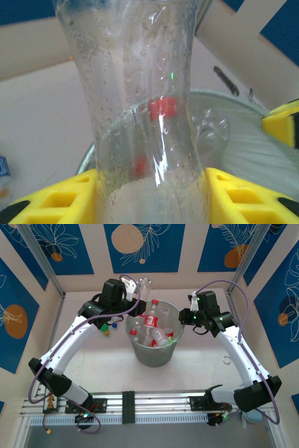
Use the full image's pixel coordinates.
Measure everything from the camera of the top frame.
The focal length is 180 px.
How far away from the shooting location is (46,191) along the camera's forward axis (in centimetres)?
7.0

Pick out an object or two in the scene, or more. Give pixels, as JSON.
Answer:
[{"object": "wire-mesh bin", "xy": [243, 144]}, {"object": "clear plastic bottle", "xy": [135, 93]}]

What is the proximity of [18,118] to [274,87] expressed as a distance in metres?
0.788

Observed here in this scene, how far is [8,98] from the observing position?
445 millimetres

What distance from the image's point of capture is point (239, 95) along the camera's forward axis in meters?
0.625

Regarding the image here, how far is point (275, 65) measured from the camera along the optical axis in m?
0.612

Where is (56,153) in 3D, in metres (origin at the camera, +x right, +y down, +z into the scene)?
(-0.208, 0.093, 0.408)

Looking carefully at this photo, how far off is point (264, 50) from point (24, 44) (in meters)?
0.722

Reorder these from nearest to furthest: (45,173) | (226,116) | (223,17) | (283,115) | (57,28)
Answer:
1. (283,115)
2. (226,116)
3. (45,173)
4. (57,28)
5. (223,17)

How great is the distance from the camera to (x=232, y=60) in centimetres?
72.9

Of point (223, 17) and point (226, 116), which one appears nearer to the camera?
point (226, 116)

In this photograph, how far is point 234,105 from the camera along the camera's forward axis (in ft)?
0.734

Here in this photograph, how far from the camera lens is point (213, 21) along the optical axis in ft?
2.387

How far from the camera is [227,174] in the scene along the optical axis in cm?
8.2

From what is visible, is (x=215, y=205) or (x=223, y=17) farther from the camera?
(x=223, y=17)

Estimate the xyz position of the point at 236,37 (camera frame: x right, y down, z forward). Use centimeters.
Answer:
(32.3, -27.9, 68.1)

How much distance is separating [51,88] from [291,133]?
511 mm

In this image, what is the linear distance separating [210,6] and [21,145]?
30.53 inches
